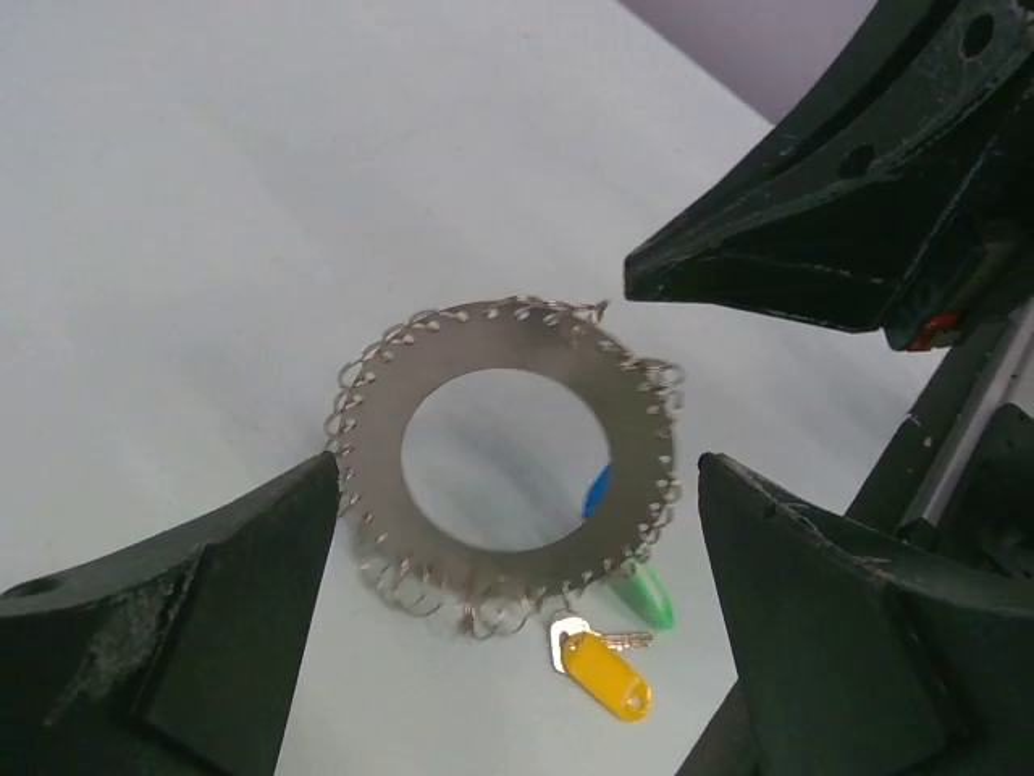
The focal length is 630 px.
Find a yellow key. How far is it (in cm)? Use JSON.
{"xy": [593, 666], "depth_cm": 29.3}
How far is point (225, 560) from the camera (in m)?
0.09
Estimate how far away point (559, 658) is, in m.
0.29
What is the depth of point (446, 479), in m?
0.32
